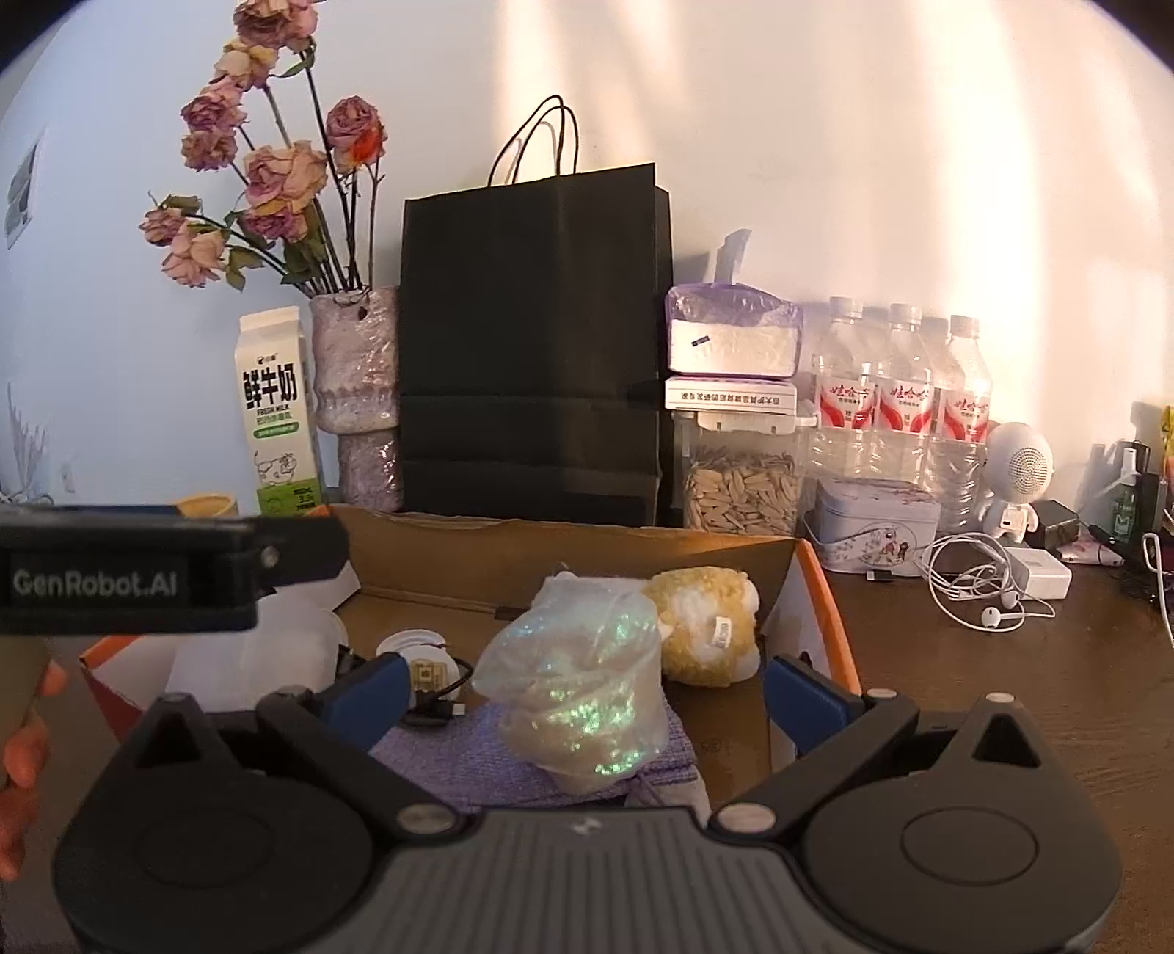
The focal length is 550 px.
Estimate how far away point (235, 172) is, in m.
0.56
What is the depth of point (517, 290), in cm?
43.9
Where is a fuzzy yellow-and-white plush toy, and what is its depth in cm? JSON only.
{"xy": [704, 623], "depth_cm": 21.9}
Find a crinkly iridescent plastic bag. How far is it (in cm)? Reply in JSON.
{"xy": [581, 690], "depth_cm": 15.4}
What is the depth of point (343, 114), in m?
0.33
